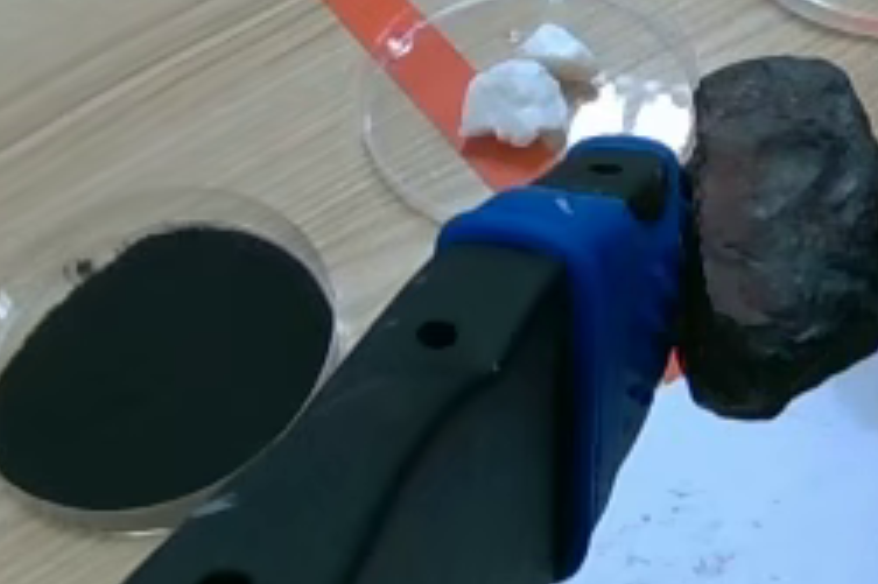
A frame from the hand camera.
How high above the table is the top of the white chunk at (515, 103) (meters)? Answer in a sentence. It reaches 0.015 meters.
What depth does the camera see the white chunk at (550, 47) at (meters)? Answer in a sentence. The camera is 0.369 meters from the white chunk at (550, 47).
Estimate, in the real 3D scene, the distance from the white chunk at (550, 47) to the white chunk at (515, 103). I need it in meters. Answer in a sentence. My estimate is 0.022 meters.
